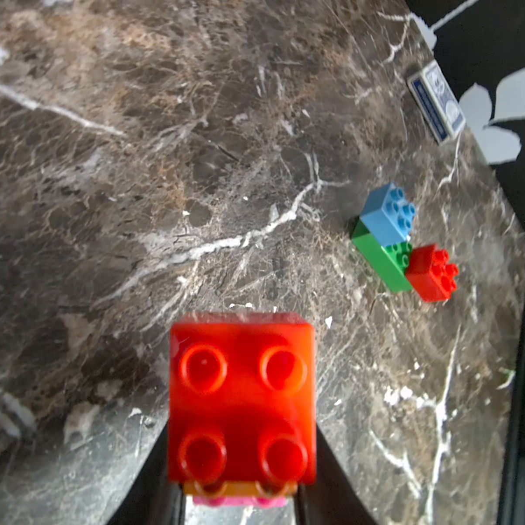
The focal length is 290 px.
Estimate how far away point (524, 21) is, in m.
0.43
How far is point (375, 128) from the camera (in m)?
0.31
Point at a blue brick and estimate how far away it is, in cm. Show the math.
Pixel: (387, 214)
Edges: (371, 191), (407, 239)
Size in pixels = sqrt((407 - 371)^2 + (239 - 191)^2) = 60 px
True size ≈ 4.4 cm
Distance = focal length * true size / size in pixels = 290 * 4.4 / 60 = 21.3 cm
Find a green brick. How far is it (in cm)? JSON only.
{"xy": [387, 259], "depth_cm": 24.2}
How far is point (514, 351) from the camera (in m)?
0.38
